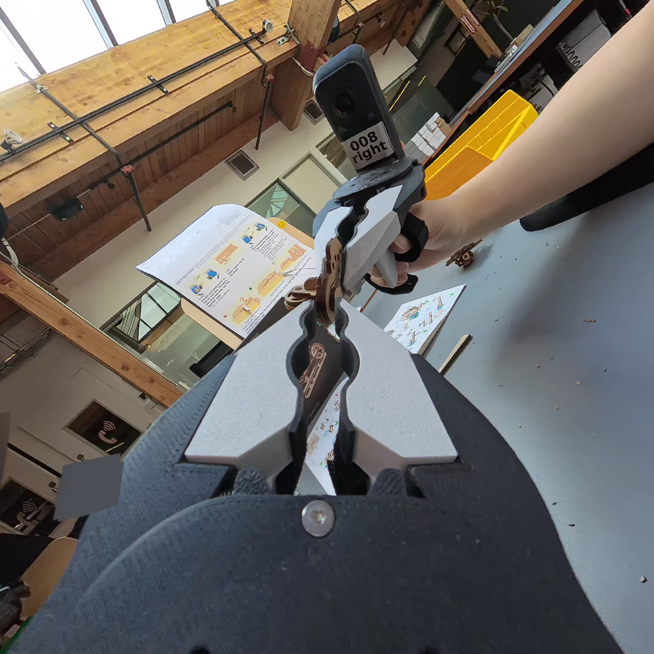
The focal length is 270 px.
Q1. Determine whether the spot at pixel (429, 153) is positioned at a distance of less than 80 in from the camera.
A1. No

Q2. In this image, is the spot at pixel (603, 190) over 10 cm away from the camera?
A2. Yes

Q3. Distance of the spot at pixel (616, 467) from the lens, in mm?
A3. The depth is 132 mm.

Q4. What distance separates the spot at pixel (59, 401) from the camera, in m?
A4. 3.68 m from the camera.

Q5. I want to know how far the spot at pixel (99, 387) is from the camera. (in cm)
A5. The depth is 389 cm.

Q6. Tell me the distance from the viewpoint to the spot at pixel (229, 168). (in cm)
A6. I'd estimate 462 cm.

